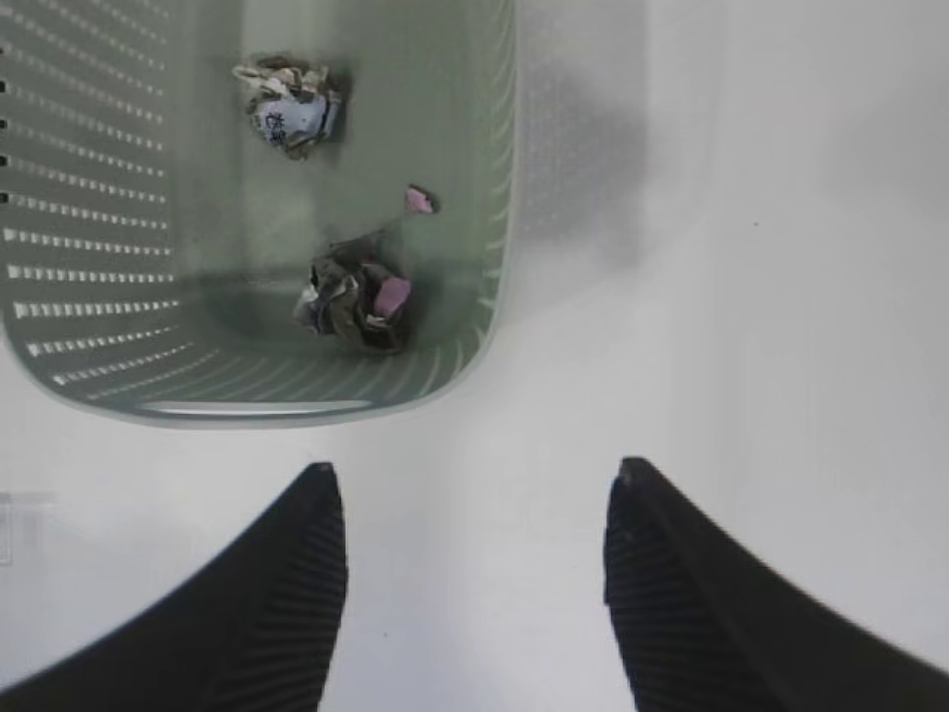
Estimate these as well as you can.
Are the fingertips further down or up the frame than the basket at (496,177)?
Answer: down
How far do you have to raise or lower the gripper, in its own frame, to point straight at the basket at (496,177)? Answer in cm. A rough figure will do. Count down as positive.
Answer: -1
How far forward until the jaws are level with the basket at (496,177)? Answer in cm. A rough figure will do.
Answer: 18
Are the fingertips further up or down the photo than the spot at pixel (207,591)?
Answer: up
